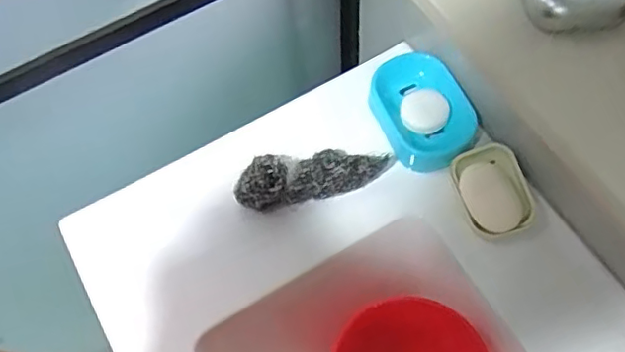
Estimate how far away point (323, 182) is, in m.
0.666
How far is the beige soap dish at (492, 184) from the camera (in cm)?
67.5
